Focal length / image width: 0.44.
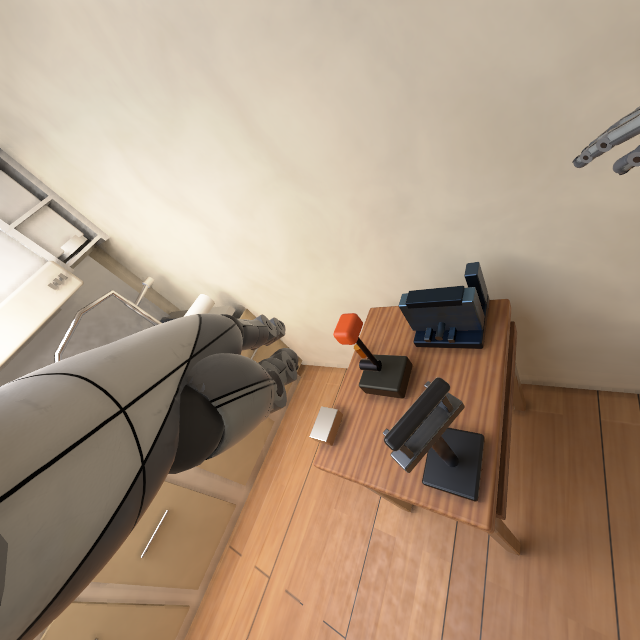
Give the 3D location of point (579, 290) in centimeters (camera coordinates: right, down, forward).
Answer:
(87.9, -10.0, 101.3)

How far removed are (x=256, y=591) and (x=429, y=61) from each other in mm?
2402

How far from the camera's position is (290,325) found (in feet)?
6.794

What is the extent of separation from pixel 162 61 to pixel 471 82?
887 millimetres

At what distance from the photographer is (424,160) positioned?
858 mm

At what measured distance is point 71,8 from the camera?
880 millimetres

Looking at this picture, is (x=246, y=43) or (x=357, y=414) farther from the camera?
(x=357, y=414)

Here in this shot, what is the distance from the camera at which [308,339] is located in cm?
214.8

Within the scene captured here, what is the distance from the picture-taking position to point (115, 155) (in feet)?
4.352

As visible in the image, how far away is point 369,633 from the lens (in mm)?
1312

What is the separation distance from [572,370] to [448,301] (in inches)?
35.78

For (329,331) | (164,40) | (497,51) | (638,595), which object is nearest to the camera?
(497,51)

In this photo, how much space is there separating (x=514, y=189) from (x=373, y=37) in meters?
0.526

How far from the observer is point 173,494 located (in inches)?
66.32

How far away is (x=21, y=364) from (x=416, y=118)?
95.99 inches

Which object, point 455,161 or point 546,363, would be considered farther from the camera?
point 546,363

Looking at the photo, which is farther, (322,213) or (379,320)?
(379,320)

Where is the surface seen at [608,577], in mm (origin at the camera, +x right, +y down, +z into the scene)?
(1026, 915, 1063)

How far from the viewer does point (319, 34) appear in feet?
2.343

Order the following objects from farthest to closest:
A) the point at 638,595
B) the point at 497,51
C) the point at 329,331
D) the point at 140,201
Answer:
the point at 329,331 → the point at 140,201 → the point at 638,595 → the point at 497,51

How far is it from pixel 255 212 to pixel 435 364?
3.124ft

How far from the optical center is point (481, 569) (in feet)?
4.091

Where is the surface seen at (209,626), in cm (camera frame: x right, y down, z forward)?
(-62.4, 173.2, 169.0)
